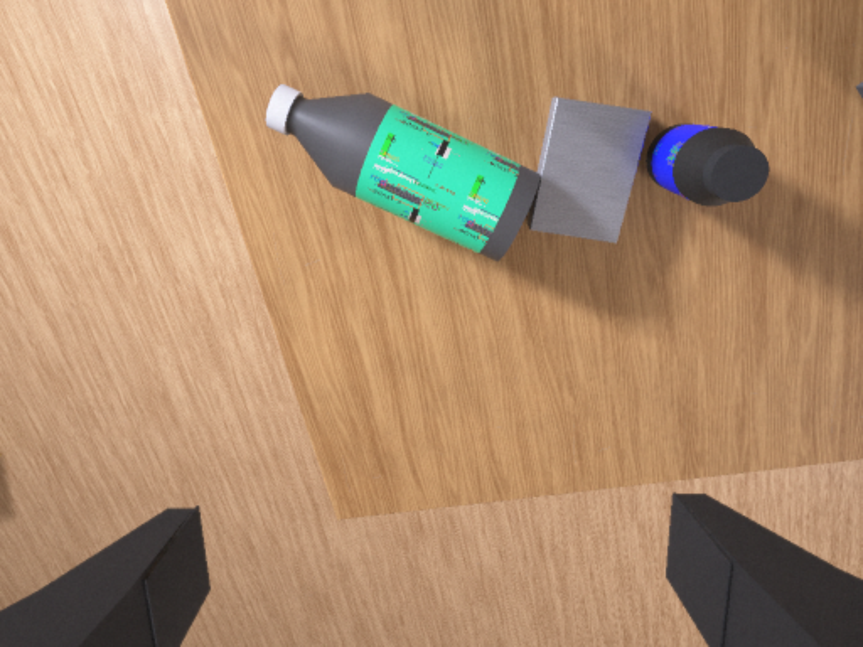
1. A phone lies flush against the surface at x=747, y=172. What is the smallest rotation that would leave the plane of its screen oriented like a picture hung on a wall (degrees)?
90
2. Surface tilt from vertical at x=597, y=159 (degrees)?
90
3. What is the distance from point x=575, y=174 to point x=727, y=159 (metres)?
0.102
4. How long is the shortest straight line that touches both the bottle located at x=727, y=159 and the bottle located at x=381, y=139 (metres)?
0.079
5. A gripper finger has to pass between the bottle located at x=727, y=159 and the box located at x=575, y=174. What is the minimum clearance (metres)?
0.011
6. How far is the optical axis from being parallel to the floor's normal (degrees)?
22
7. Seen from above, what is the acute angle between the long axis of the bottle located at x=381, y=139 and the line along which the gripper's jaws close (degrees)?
25
